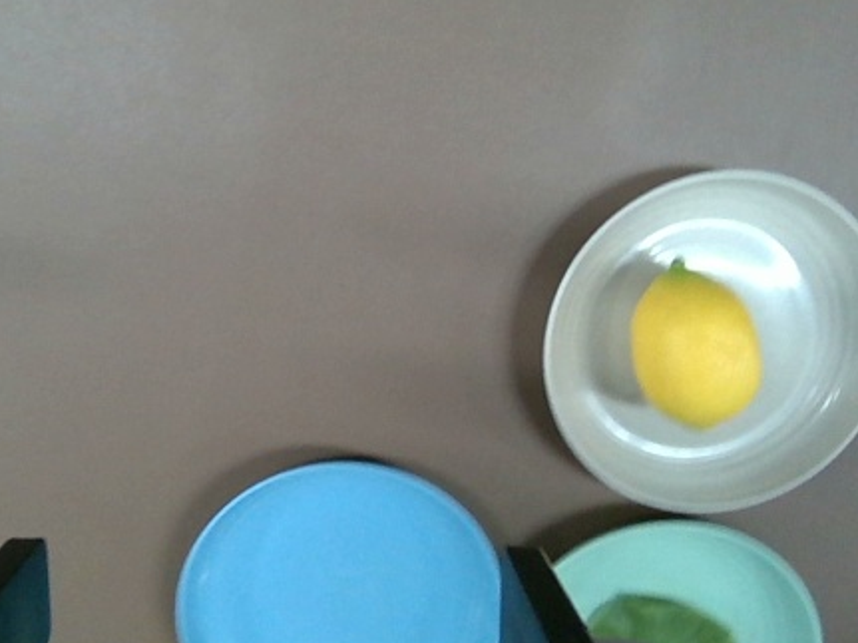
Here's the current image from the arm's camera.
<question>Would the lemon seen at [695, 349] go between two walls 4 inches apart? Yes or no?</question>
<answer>Yes.</answer>
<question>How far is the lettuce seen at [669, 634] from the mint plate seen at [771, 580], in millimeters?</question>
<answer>70 millimeters.</answer>
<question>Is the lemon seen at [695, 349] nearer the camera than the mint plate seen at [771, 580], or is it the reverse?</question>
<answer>The lemon.</answer>
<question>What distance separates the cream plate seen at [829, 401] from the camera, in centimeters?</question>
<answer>44.6 centimeters.</answer>
